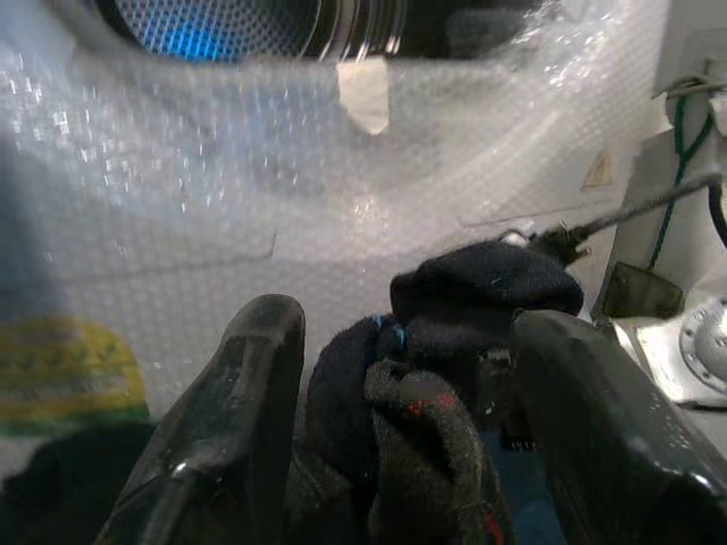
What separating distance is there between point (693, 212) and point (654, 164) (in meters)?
0.072

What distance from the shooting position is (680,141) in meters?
0.515

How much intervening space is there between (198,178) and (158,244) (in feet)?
0.139

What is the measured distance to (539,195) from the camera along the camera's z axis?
38.0 centimetres

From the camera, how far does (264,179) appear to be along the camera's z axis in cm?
27.0

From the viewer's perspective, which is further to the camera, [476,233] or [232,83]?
[476,233]

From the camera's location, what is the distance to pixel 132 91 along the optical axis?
23.6 centimetres

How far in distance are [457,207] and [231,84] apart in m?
0.171

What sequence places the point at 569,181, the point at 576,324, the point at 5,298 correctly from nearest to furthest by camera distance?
the point at 576,324 → the point at 5,298 → the point at 569,181

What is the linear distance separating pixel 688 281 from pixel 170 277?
56.3cm

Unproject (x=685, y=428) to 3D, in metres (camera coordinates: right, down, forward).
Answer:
(0.042, 0.020, 0.060)

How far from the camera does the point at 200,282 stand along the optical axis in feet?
0.875

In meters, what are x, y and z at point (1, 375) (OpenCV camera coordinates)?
(-0.196, 0.054, 0.246)

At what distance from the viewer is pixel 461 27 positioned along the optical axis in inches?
17.31

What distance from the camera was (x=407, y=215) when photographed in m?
0.315

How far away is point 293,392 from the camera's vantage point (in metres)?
0.086

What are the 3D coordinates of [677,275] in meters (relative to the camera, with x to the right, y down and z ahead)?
(0.375, 0.001, 0.550)

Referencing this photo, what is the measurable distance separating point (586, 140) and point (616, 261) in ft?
0.979

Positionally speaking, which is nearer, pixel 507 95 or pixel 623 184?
pixel 507 95

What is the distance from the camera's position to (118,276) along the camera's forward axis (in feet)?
0.818

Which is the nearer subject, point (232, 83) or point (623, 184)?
point (232, 83)

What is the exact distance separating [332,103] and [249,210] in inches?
3.22

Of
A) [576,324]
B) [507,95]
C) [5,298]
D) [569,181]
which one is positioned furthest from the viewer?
[569,181]
